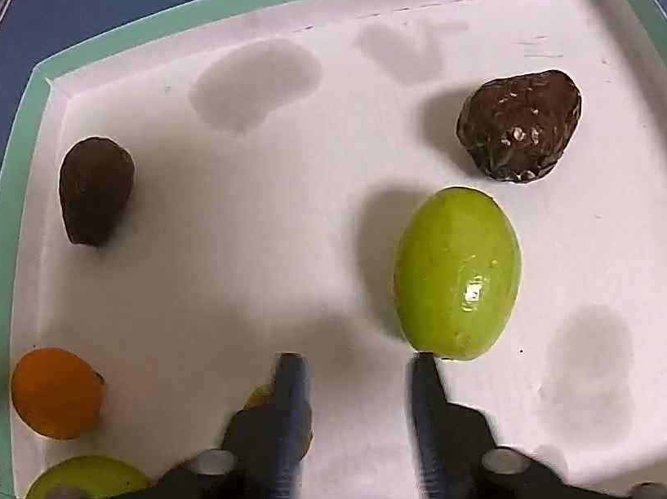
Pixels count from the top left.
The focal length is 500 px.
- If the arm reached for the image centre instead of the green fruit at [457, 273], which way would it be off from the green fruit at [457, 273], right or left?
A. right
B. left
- B
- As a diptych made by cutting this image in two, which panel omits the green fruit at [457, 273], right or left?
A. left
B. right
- A
